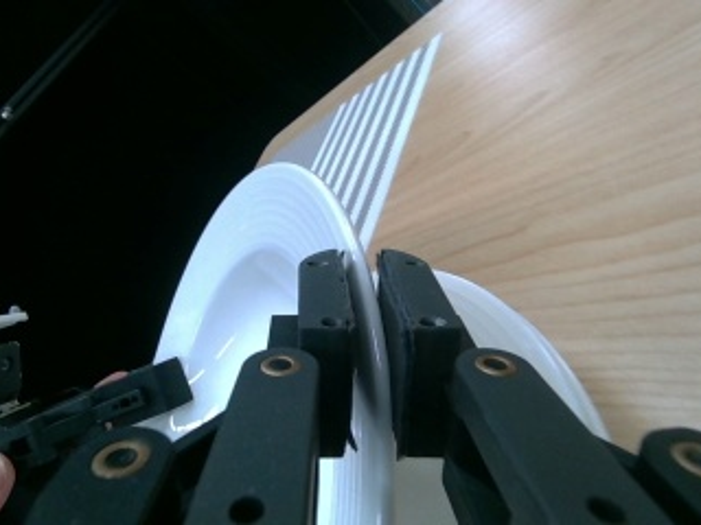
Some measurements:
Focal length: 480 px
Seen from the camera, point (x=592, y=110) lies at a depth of 9.1in.
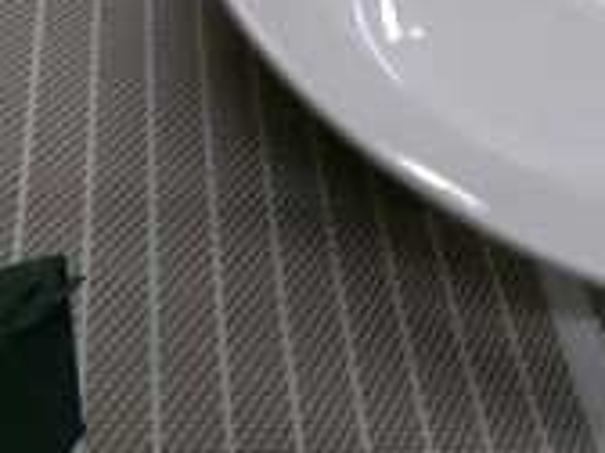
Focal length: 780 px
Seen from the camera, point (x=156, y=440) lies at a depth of 5.3in.
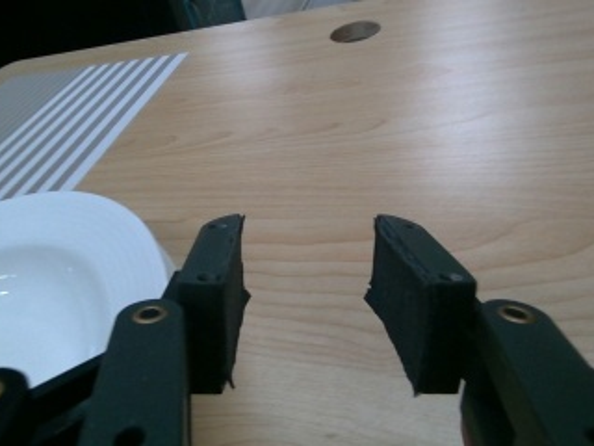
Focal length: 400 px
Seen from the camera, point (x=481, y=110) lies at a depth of 10.5in.
